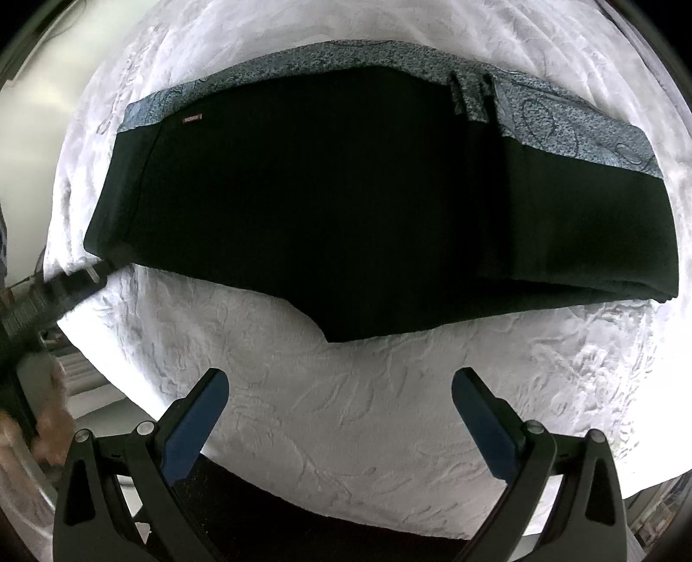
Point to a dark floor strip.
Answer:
(288,531)

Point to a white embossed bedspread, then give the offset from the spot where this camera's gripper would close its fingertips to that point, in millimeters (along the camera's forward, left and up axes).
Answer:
[368,411], offset (15, -14, -33)

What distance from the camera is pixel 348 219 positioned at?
0.142 metres

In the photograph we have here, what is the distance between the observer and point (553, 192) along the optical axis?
104mm

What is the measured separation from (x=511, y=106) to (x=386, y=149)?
8.4 centimetres

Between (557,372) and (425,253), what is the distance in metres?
0.119

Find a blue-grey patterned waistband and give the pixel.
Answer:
(562,117)

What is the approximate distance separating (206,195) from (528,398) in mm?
249

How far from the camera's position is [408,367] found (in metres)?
0.143

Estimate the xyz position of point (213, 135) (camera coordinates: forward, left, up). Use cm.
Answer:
(15.3, 9.3, 11.3)

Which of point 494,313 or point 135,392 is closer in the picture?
point 494,313

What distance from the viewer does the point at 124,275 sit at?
18.9 centimetres

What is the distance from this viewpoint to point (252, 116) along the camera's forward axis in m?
0.146

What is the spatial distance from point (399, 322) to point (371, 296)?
0.021 m

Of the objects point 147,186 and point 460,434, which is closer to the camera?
point 460,434

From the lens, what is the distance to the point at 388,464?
13.7 centimetres

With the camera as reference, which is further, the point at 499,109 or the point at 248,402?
the point at 248,402

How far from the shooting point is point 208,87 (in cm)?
14.7

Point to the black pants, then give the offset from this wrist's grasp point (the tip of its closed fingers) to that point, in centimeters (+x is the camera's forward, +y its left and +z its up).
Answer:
(346, 208), offset (1.2, -0.2, 8.2)

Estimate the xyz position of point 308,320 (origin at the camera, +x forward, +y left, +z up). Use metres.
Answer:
(0.154, 0.019, -0.017)

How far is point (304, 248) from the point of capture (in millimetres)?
147
